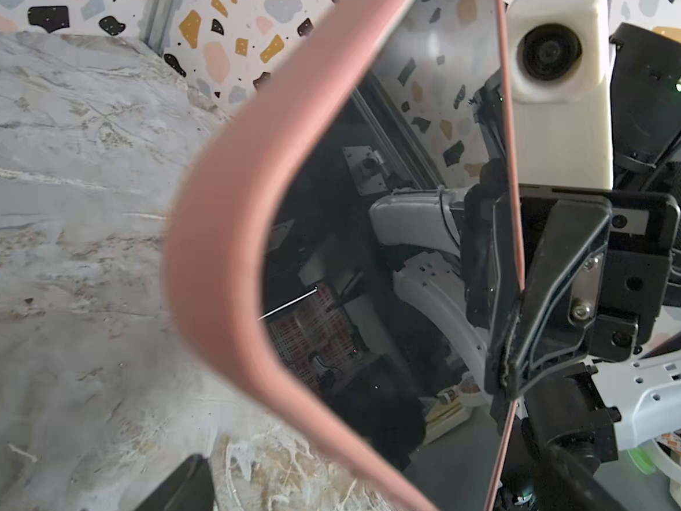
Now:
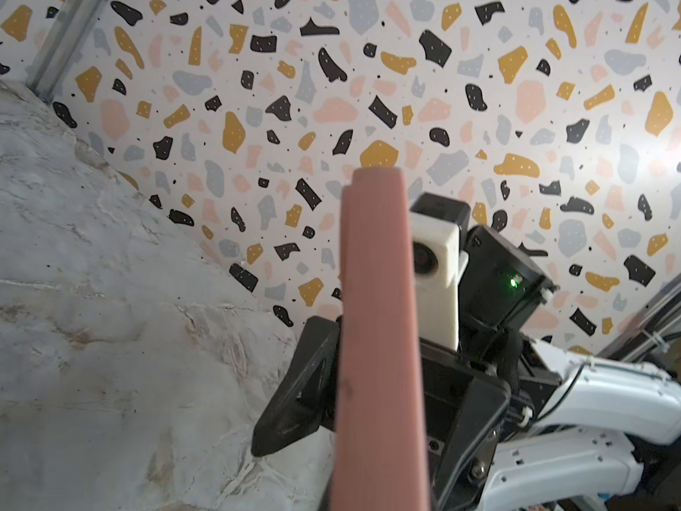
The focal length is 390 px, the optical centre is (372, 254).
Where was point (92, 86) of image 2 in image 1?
[194, 31]
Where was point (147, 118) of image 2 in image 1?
[245, 55]
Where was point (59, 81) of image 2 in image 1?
[166, 31]
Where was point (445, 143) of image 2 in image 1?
hidden
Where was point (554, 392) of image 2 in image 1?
moved
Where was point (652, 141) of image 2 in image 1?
out of view
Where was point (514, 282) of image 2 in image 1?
moved
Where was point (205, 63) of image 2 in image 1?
out of view
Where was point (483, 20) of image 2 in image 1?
out of view
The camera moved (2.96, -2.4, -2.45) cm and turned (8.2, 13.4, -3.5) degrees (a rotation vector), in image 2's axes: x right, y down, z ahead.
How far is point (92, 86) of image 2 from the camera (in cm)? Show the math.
Same point in image 1: (194, 31)
Lens distortion: small, but non-square pixels can throw off triangulation
Estimated depth: about 65.9 cm
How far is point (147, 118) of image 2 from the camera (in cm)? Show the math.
Same point in image 1: (245, 55)
Lens distortion: small, but non-square pixels can throw off triangulation
Estimated depth: about 66.8 cm
